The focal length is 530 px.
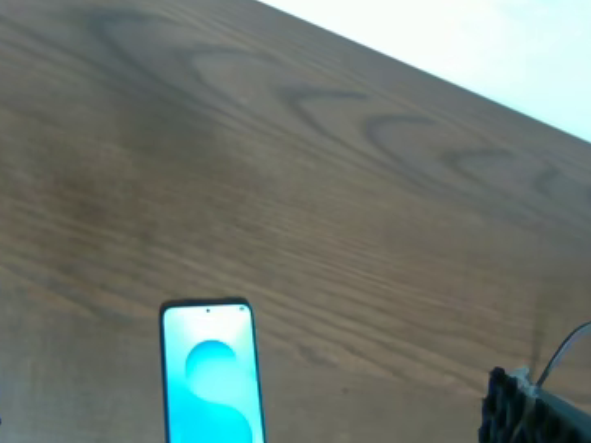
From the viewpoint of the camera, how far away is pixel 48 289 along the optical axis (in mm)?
368

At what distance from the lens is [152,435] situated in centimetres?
37.2

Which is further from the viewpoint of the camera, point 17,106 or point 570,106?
point 570,106

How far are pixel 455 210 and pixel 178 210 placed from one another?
0.30m

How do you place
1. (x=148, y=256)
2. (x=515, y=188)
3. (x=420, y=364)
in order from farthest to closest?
(x=515, y=188) > (x=420, y=364) > (x=148, y=256)

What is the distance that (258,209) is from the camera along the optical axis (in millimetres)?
470

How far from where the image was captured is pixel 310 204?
1.629ft

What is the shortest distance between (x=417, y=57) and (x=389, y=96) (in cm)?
6.3

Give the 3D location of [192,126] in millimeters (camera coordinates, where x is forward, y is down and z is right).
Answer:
(465, -85, -92)

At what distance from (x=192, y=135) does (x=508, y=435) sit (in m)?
0.40

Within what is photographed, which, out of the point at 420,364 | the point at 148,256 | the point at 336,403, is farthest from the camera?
the point at 420,364

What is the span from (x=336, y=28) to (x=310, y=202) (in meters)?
0.21

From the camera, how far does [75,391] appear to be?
0.36m

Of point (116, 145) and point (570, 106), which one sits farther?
point (570, 106)

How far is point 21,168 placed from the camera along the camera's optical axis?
38.5cm

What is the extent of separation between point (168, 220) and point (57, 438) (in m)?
0.18

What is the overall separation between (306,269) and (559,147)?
413 millimetres

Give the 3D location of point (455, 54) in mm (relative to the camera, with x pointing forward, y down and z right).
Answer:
(601, -184, 174)

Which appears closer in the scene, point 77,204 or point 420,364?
point 77,204

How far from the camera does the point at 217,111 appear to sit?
48.1 cm

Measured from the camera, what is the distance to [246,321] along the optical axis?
42.1 centimetres

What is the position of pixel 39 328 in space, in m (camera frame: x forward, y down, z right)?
(0.357, 0.076, -0.181)

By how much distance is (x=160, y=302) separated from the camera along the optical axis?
0.40 m
